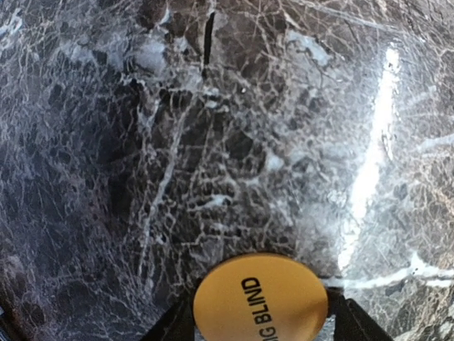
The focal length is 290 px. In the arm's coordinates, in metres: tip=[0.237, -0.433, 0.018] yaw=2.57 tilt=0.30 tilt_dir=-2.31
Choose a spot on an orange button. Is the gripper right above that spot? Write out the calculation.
Orange button: pixel (260, 306)
Going straight down, the gripper lands at: (264, 315)
Error right in the image: about -0.002 m
Error up in the image: about 0.005 m
Image right, in the arm's axes = (cos(yaw), sin(yaw)) = (cos(2.57), sin(2.57)) = (-0.841, 0.541)
Image up, in the arm's axes = (-sin(yaw), cos(yaw)) = (-0.541, -0.841)
Move = error right * image right + error up * image up = -0.002 * (-0.841, 0.541) + 0.005 * (-0.541, -0.841) = (-0.001, -0.005) m
Target = tip + move = (0.237, -0.433) + (-0.001, -0.005) = (0.236, -0.438) m
Length of the move = sqrt((-0.001)^2 + (-0.005)^2) = 0.005 m
Lined up (within 0.02 m)? 0.005 < 0.02, so yes
